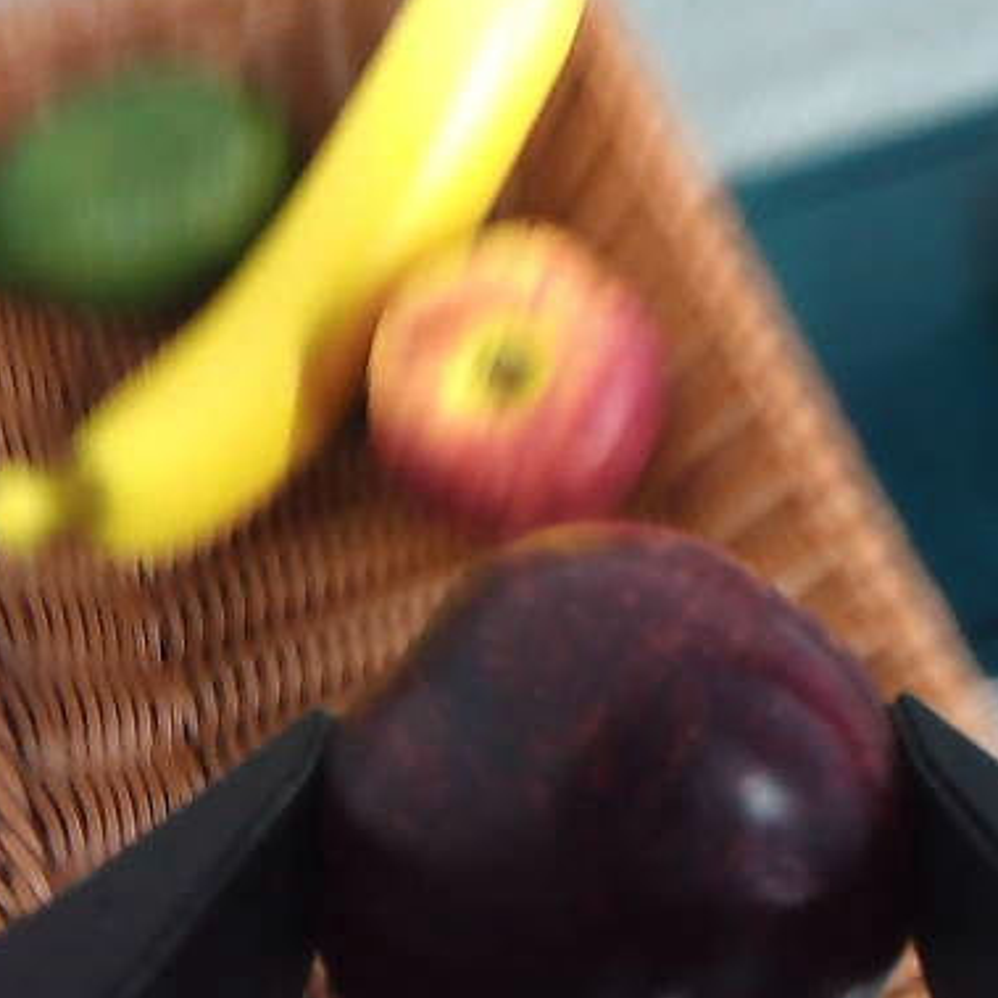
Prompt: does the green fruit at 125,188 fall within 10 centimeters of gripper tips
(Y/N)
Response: N

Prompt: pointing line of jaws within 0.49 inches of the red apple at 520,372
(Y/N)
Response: N

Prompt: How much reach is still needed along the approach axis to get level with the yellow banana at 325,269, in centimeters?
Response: 18.0

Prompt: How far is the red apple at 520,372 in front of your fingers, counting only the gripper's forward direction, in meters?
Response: 0.147

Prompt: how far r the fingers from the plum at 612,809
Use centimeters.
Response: 2.7

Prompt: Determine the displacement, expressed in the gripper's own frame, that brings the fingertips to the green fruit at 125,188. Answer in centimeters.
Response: left by 11.8, up by 3.0 and forward by 18.4

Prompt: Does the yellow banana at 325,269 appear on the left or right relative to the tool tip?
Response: left

